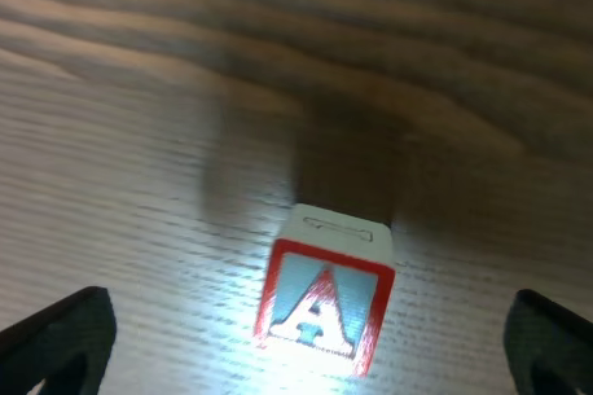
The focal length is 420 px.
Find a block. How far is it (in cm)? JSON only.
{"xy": [330, 276], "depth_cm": 9.7}
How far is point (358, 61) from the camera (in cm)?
11.8
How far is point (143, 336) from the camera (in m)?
0.143
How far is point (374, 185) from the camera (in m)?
0.123
